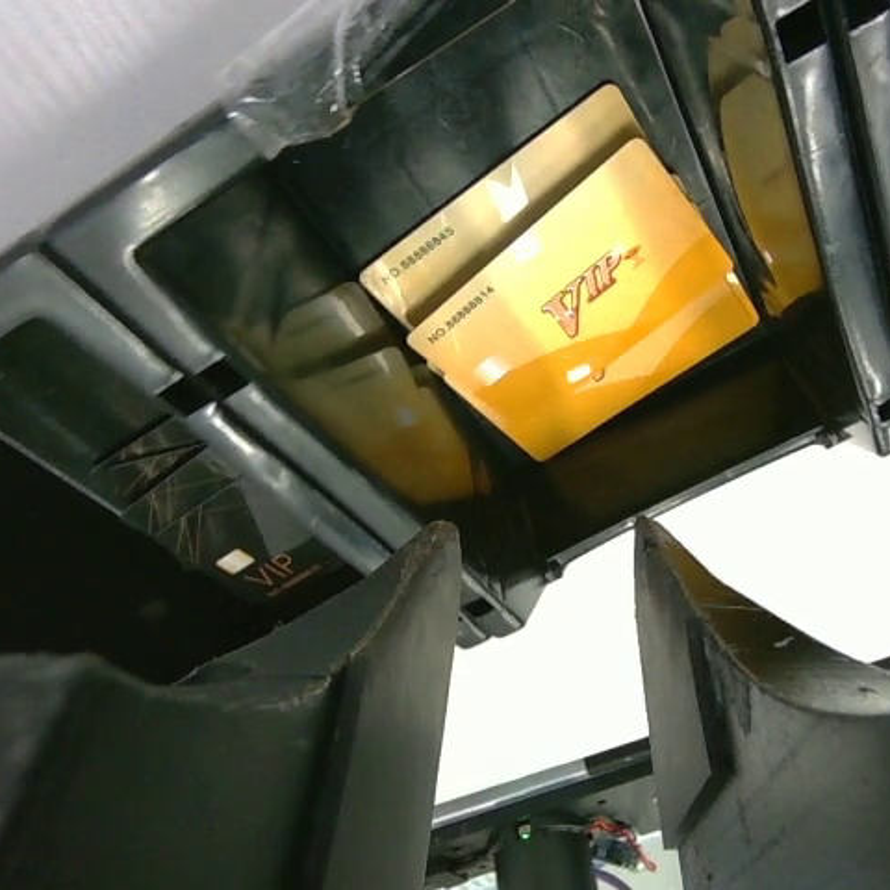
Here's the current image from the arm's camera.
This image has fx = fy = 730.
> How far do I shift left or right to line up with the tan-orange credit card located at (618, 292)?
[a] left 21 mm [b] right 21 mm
b
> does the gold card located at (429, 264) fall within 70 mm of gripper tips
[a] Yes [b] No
b
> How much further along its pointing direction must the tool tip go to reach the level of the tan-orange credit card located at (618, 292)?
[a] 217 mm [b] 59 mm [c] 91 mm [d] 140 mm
c
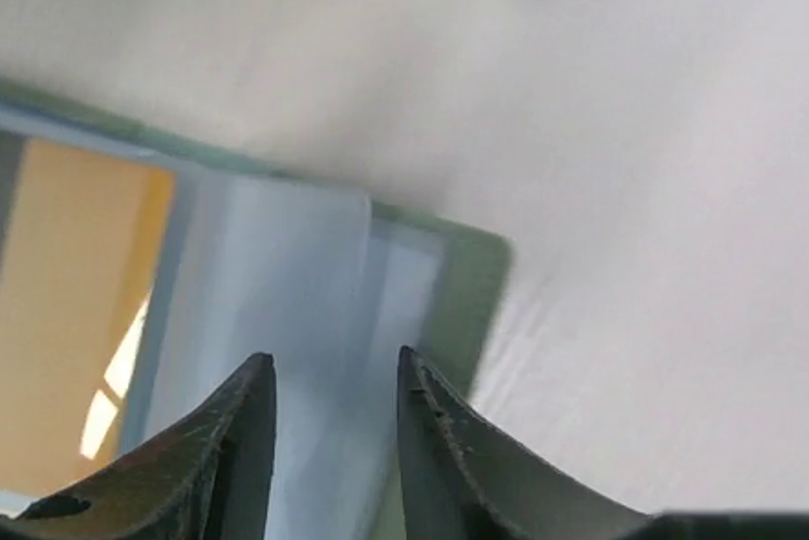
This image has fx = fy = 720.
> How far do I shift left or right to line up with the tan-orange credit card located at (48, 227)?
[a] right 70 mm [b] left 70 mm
b
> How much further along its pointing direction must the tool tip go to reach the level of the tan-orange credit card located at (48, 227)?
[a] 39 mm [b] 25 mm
a
